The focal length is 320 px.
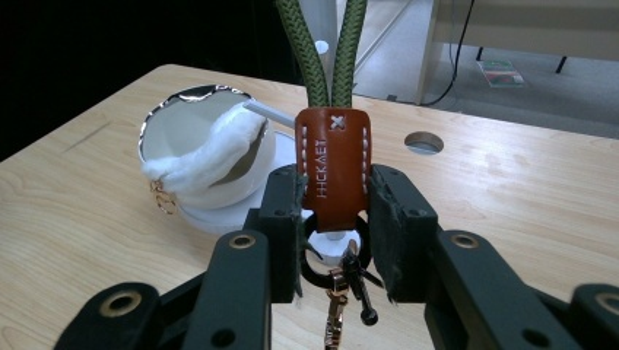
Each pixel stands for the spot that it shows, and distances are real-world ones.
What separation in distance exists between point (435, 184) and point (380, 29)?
2.260 meters

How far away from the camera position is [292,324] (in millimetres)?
264

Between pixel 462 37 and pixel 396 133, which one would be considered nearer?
pixel 396 133

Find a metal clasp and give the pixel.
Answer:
(336, 292)

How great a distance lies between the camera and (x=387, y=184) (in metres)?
0.088

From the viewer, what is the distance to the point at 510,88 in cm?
159.0

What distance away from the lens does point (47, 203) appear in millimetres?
394

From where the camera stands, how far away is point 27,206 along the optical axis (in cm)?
39.3

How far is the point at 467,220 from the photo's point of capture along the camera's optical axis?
0.324m

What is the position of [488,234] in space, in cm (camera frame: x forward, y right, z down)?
(31.1, 17.8, 5.7)

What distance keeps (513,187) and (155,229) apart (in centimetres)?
40.0

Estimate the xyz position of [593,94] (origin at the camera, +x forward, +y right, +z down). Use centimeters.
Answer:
(150.5, 136.5, -39.2)

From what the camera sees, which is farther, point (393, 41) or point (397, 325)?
point (393, 41)

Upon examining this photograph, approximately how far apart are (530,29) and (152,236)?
147.2 centimetres

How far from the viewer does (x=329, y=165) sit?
0.087 meters

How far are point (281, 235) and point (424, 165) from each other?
0.346 metres

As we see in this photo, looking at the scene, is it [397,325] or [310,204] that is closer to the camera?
[310,204]

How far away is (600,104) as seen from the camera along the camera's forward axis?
144.1 centimetres
